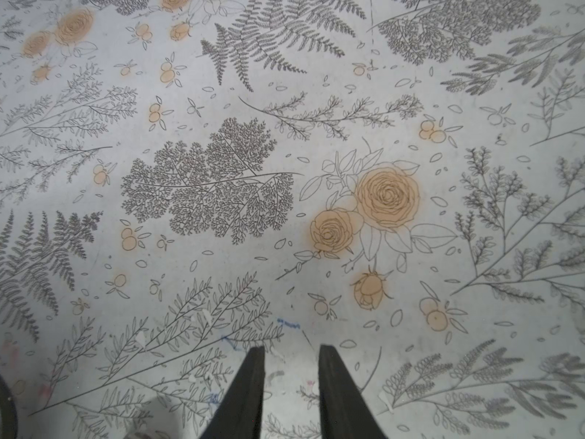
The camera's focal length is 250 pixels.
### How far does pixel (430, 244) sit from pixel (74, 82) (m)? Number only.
0.308

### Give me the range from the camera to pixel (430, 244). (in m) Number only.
0.145

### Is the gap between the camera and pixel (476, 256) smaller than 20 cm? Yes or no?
Yes

